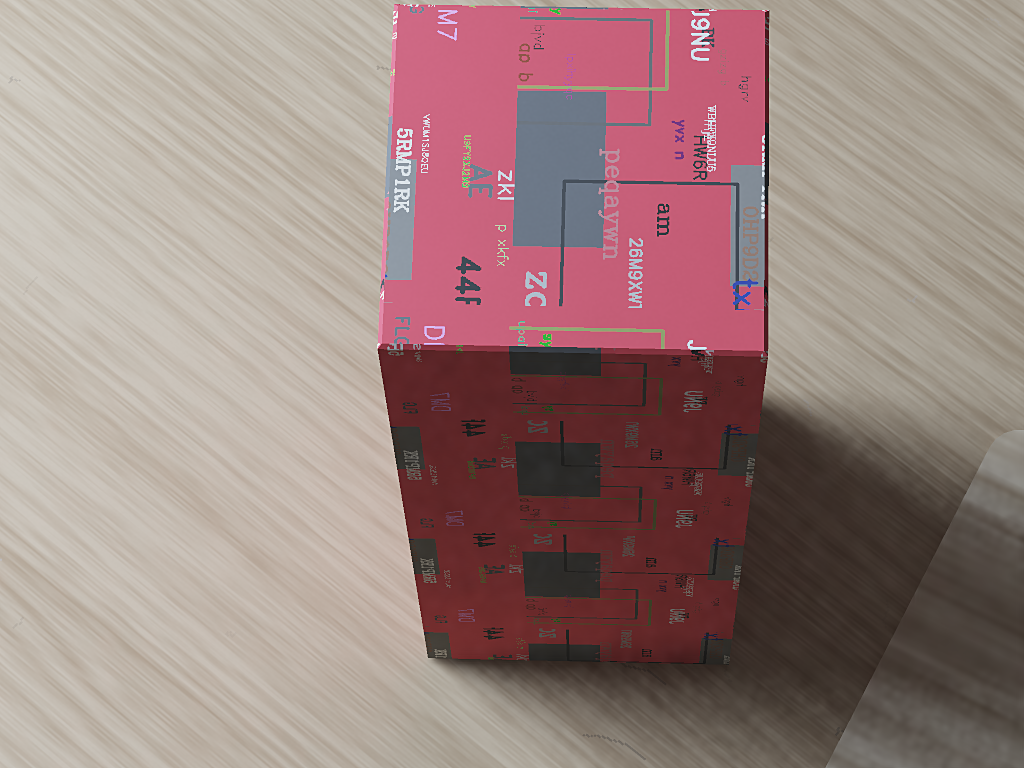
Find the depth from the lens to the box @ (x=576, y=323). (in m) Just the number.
0.610
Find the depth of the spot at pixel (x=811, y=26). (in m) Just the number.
0.850
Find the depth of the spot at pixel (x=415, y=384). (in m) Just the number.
0.625
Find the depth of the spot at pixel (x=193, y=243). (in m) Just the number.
0.832
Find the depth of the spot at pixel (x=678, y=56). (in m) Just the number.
0.628
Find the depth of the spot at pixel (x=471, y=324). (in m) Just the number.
0.610
